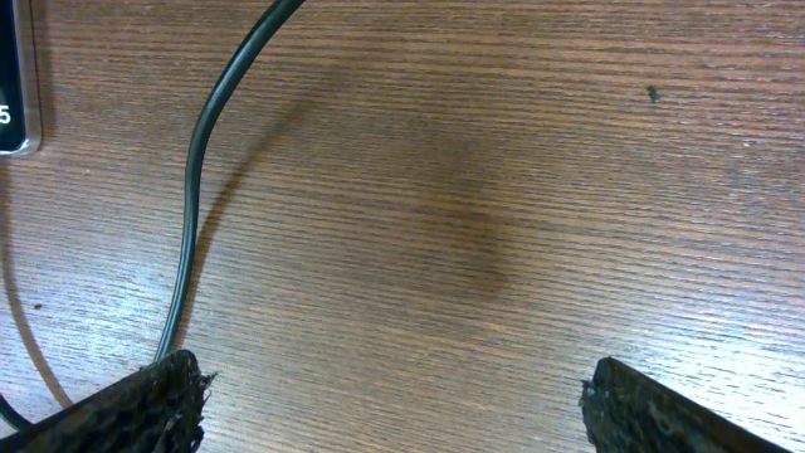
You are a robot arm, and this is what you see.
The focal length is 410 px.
### Tell me if the phone at 20,123 is further right than the fingers. Yes or no?
No.

### tcp to the phone at 20,123 along the approach axis, how far
Along the gripper's pointing direction, the phone at 20,123 lies ahead of the fingertips by 3.5 inches.

